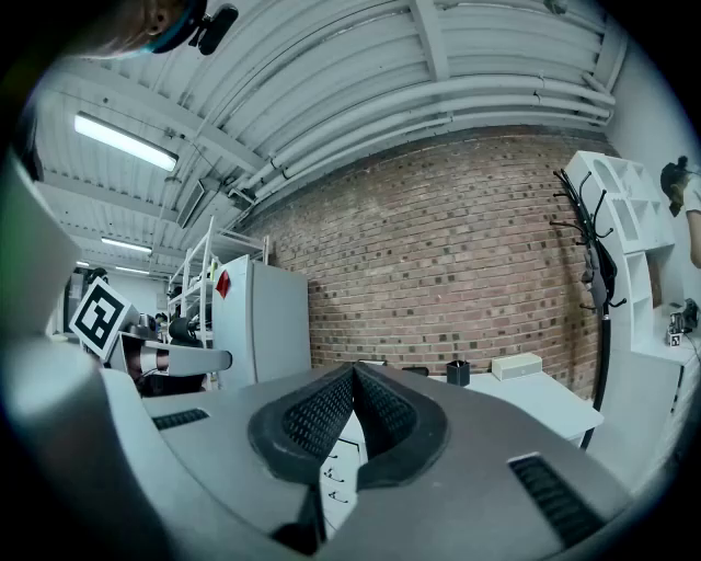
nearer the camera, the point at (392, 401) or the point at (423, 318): the point at (392, 401)
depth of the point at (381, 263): 1.135 m
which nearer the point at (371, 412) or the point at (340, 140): the point at (371, 412)
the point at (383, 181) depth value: 1.214 m
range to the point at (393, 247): 1.110 m
